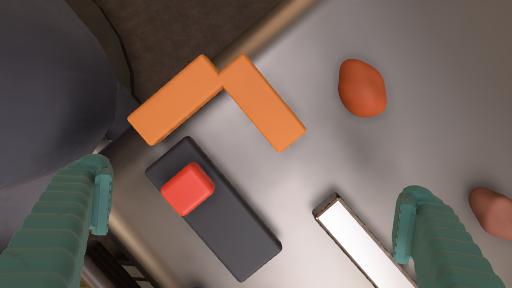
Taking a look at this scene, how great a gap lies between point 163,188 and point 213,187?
0.130 feet

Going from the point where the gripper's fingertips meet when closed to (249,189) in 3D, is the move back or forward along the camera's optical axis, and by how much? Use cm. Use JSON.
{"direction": "forward", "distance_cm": 9.2}

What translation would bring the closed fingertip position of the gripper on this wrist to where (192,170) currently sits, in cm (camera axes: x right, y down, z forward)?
(-4.9, -2.0, 4.0)

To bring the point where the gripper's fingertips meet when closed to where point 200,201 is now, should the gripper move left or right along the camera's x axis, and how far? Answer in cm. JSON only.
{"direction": "left", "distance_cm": 4.3}

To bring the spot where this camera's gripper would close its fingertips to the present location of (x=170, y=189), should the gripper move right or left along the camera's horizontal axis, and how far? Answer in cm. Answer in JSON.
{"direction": "left", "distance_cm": 6.6}

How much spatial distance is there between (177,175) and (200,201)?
2.8cm

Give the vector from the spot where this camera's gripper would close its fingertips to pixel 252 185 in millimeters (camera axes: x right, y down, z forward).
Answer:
(-2, -3, 91)

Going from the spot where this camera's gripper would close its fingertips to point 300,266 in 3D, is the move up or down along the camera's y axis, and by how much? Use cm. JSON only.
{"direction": "down", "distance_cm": 7.2}

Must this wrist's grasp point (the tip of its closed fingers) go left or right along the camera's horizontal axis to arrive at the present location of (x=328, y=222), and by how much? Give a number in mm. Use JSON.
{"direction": "right", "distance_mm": 63}

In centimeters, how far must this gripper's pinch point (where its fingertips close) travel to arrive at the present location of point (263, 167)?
9.2

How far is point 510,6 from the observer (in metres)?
0.376

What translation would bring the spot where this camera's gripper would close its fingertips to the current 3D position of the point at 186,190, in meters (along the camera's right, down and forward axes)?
(-0.054, -0.004, 0.042)

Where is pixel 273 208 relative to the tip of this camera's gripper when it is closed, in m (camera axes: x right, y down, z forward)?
(0.017, 0.018, 0.093)

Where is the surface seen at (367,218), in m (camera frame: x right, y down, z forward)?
(0.102, 0.068, 0.395)

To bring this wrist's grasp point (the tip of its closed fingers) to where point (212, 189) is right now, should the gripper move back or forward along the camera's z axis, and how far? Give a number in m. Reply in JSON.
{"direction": "forward", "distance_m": 0.044}

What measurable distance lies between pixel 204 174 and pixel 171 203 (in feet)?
0.114

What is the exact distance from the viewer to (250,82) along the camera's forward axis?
0.337 meters

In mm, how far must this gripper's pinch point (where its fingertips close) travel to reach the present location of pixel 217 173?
76

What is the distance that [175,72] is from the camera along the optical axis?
1.468 metres

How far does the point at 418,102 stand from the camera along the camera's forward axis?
38.4 centimetres
